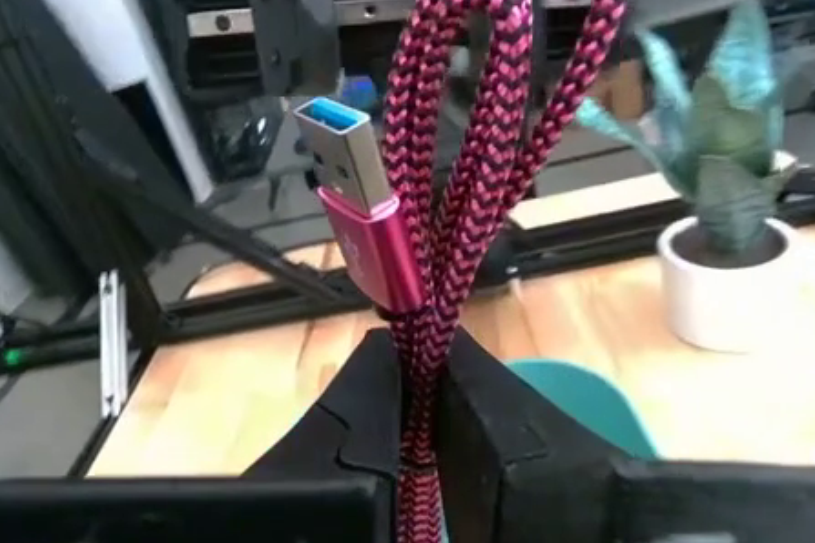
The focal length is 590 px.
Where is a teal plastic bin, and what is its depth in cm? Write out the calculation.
Location: (584, 394)
Edge pixels: (535, 359), (653, 444)
Apparent span = √((653 - 535)² + (444 - 359)²) = 145 px
Real span ≈ 7.7 cm
Distance = focal length × real span / apparent span = 590 × 7.7 / 145 = 31.3 cm
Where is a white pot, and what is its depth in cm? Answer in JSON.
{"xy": [730, 305], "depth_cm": 44.0}
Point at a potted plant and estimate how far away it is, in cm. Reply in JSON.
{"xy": [710, 146], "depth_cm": 38.4}
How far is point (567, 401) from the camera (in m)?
0.32
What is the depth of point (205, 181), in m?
3.64
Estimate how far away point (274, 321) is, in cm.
66.8
